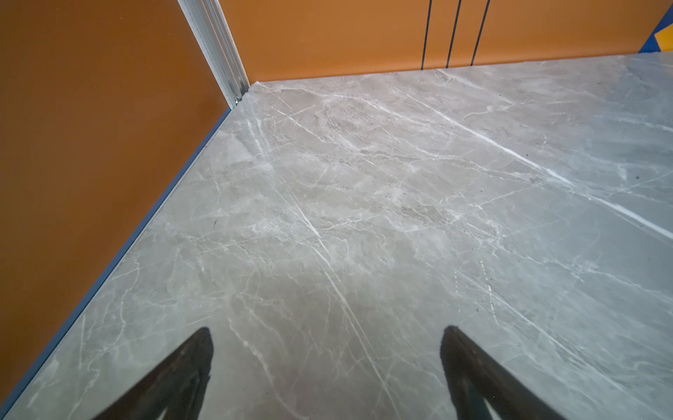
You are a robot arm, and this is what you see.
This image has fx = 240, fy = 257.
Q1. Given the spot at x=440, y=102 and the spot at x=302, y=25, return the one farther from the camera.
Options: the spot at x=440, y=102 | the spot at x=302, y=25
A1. the spot at x=302, y=25

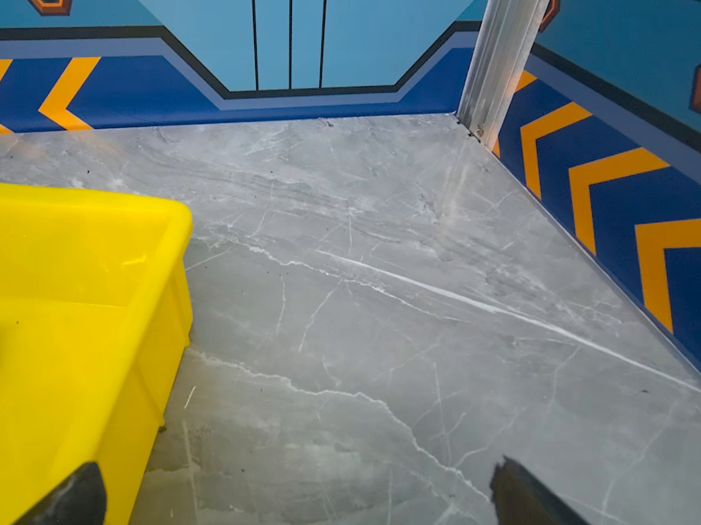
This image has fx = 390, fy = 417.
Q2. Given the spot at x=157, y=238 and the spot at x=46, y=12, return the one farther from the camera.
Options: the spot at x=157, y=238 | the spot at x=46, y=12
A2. the spot at x=46, y=12

